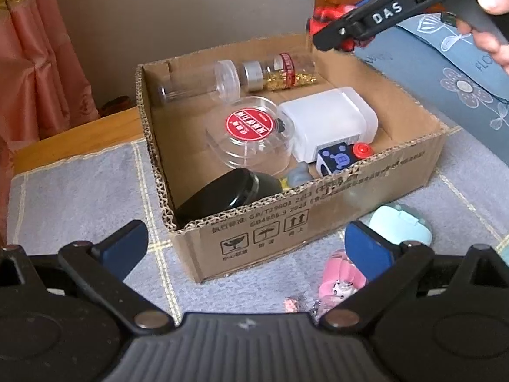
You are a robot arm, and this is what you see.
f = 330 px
Input: For a grab at the centre of this view, which way would the grab be too far relative to the pink toy, left or right?
Output: Left.
Input: Zoomed in at the top of this image and scrolling down, which of the dark blue cube at (337, 159) or the silver cap at (253, 76) comes into view first?
Output: The silver cap.
Input: To line the pink toy up horizontally with the silver cap at (253, 76) in the image, which way should it slide, right or left?
Output: Left.
